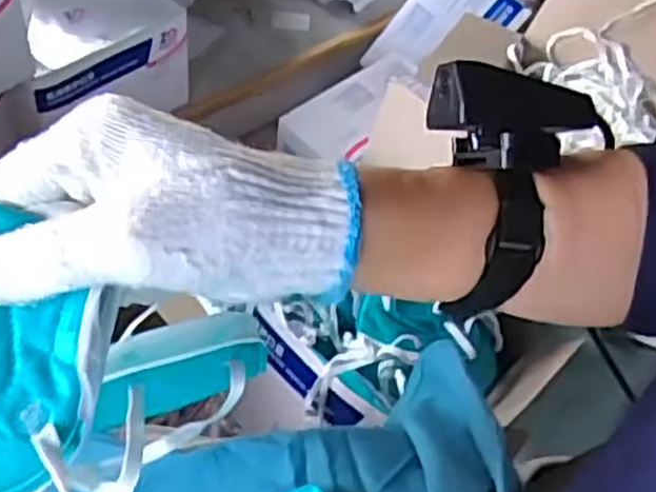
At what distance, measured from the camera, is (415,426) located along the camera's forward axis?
0.546m

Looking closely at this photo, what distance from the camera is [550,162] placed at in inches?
14.23

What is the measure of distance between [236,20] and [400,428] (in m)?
0.962

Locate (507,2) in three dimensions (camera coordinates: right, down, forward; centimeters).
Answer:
(28.8, -39.3, 130.2)

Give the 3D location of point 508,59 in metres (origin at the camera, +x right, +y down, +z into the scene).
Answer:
(0.192, -0.200, 0.868)

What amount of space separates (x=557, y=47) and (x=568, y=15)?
0.041m

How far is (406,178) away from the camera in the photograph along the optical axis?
33.7cm

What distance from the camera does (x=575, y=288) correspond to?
0.388m

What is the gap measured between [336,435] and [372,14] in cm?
102.5

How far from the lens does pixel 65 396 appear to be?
283mm

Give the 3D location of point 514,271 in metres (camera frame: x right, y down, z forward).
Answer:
(0.081, 0.010, 0.359)

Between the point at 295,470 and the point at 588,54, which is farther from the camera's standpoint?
the point at 588,54

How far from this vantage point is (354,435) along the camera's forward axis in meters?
0.531

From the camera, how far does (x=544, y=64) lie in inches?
34.65

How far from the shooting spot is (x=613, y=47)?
847 mm

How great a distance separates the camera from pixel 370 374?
0.746 m

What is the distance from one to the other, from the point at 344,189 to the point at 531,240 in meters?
0.094

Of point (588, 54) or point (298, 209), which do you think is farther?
point (588, 54)

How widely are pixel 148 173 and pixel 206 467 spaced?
27.1 centimetres

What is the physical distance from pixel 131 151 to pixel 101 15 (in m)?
0.895

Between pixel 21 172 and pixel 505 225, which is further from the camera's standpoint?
pixel 505 225

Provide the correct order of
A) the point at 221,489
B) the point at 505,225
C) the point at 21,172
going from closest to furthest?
the point at 21,172 < the point at 505,225 < the point at 221,489

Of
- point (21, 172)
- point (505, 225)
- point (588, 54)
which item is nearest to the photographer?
point (21, 172)
